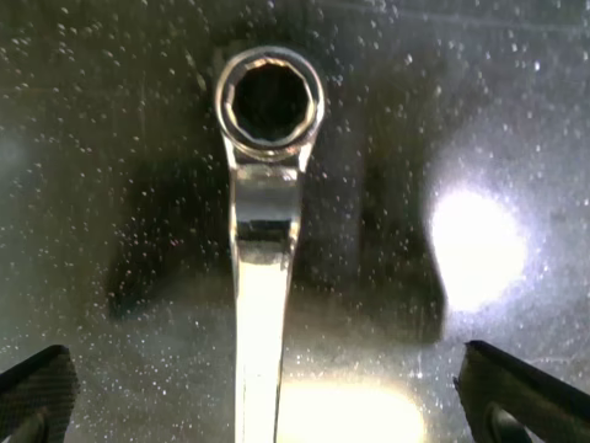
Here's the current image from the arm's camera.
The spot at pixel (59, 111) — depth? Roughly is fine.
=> 91 mm
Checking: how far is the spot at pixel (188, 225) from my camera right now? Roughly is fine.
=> 102 mm
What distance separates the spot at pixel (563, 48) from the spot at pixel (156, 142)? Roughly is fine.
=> 100 mm
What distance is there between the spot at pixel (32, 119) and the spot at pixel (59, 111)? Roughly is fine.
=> 7 mm
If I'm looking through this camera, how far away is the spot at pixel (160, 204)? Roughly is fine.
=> 100 mm
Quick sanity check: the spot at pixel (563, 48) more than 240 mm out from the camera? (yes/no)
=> no
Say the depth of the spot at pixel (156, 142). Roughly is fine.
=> 95 mm
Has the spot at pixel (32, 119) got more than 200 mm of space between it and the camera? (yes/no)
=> no
